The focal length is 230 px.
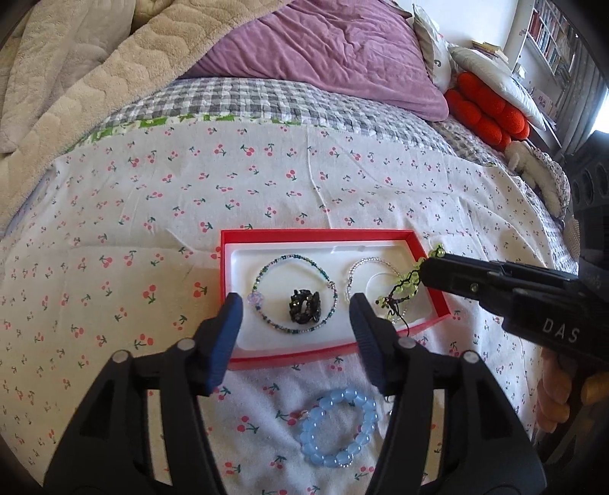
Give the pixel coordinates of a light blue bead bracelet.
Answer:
[339,427]

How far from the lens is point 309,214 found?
250mm

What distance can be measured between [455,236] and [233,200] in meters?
0.310

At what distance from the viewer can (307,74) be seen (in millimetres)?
441

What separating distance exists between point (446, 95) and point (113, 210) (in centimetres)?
108.1

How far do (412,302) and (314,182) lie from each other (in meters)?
0.191

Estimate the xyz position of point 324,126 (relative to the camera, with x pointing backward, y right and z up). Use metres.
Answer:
(-0.318, 0.045, 0.169)

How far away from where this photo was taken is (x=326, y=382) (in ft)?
0.526

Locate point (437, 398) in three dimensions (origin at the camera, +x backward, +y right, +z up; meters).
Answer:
(-0.158, 0.140, -0.155)

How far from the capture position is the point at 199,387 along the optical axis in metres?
0.063

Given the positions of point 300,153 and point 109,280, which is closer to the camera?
point 109,280

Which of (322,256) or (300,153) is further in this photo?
(300,153)

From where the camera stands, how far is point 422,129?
44.4 centimetres

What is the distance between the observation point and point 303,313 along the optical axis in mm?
152

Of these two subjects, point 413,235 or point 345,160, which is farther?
point 345,160

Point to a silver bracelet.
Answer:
(357, 265)

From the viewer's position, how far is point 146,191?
216 millimetres

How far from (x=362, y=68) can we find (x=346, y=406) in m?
0.668

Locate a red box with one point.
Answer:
(316,235)

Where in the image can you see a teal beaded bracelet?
(266, 274)

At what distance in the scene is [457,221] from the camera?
31.7 centimetres
